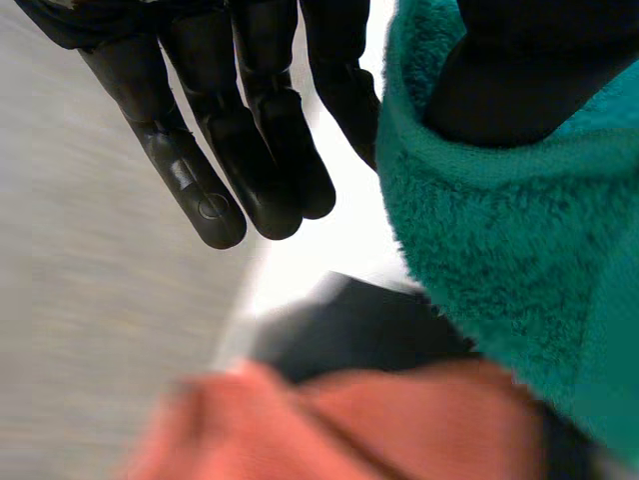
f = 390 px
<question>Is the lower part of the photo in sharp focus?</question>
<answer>No, it is blurry</answer>
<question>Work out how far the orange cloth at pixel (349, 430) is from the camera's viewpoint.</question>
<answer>21.3 cm, roughly.</answer>
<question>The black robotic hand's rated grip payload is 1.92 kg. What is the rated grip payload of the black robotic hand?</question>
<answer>The hand's rated grip payload is 1.92 kg.</answer>
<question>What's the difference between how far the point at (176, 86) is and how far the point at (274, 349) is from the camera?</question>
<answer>by 18.1 cm</answer>
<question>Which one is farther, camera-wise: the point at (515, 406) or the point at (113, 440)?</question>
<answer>The point at (113, 440) is more distant.</answer>
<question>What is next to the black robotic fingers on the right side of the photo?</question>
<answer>A teal fluffy cloth is next to the fingers.</answer>
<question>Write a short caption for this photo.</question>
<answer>Black robotic hand holding fluffy cloth</answer>
